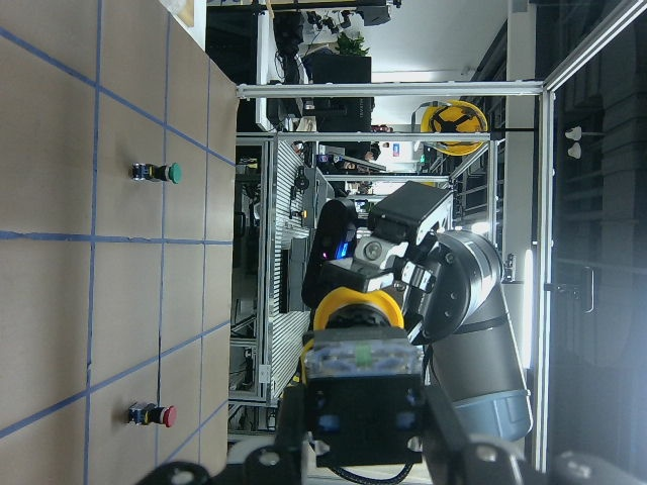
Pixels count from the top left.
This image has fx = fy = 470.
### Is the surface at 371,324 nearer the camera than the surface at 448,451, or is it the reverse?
The surface at 448,451.

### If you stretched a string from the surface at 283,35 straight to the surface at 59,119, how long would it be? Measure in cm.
188.3 cm.

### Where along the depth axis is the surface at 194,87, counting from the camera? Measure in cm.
111.6 cm.

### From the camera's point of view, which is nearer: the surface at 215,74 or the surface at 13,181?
The surface at 13,181.

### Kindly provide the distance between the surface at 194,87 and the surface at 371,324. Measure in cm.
107.2 cm.

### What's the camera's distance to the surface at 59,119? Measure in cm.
64.7 cm.

